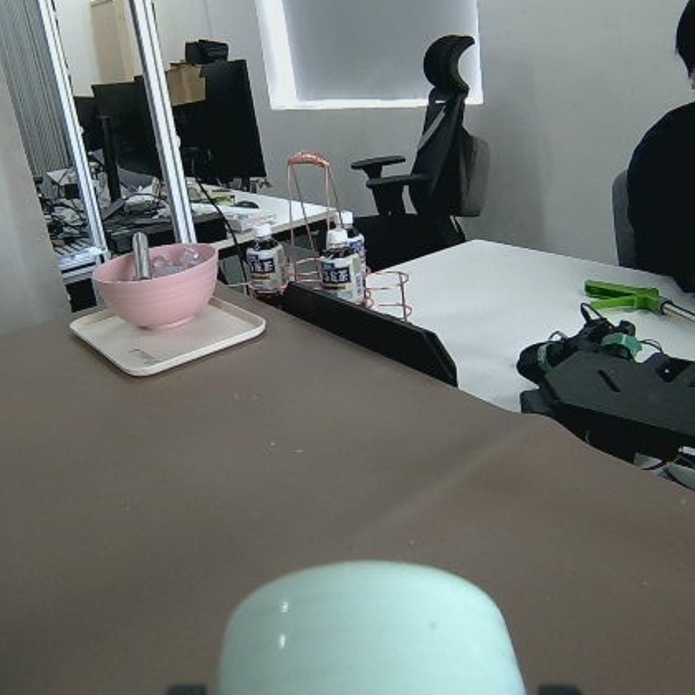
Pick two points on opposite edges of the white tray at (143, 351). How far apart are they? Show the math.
Physical size: about 26.2 cm
Opposite edges: (94, 346), (263, 327)
Apparent size = sqrt((263 - 94)^2 + (346 - 327)^2) = 170 px
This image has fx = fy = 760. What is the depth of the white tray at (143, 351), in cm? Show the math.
Depth = focal length * physical size / apparent size = 760 * 26.2 / 170 = 117.1 cm
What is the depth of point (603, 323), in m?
1.002
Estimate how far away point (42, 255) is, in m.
1.887
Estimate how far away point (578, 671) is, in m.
0.475
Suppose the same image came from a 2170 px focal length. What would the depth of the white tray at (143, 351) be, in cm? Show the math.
Depth = focal length * physical size / apparent size = 2170 * 26.2 / 170 = 334.4 cm
